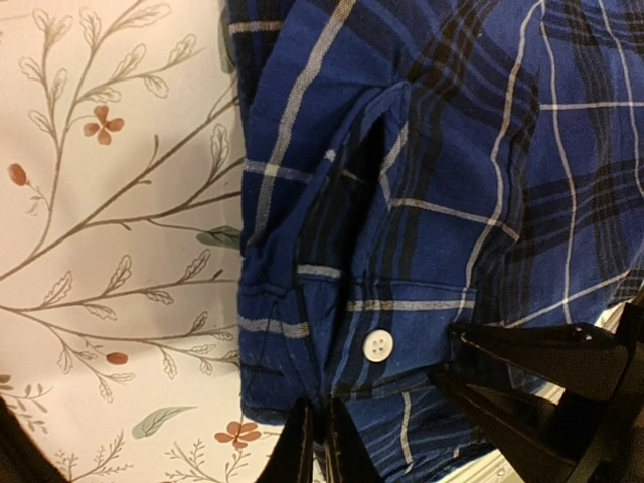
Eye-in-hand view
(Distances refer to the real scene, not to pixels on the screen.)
Prompt: Determine the distance from the spot at pixel (298, 310) to the spot at pixel (425, 247).
Response: About 5.6 centimetres

Prompt: Compare the spot at pixel (425, 247) with the spot at pixel (251, 138): which one is closer to the camera?
Response: The spot at pixel (251, 138)

Prompt: Which would the camera see as farther away: the spot at pixel (389, 353) or the spot at pixel (165, 167)?
Response: The spot at pixel (389, 353)

